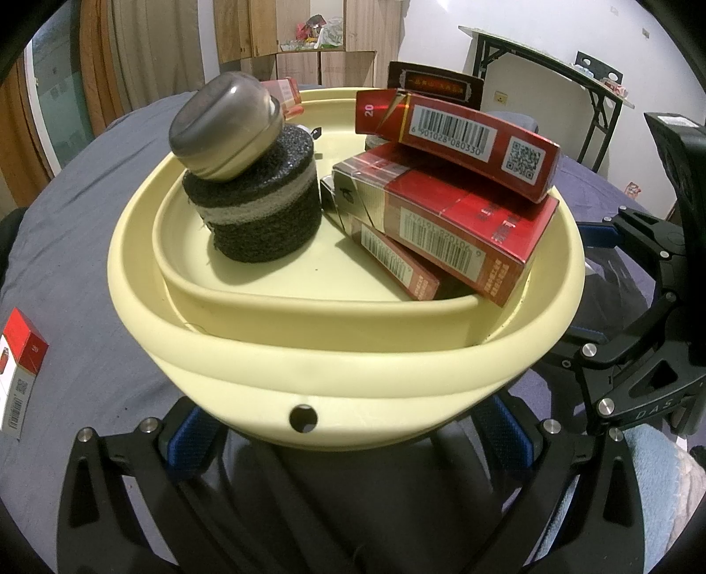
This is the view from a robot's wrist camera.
closest to lens, point [471, 394] or point [297, 258] = Point [471, 394].
closest to lens, point [261, 70] or point [407, 175] = Point [407, 175].
closest to lens, point [334, 240] or point [192, 439] = Point [192, 439].
viewer distance to point [287, 281] = 5 inches.
Distance (point [407, 175], point [192, 439]) = 5 inches.
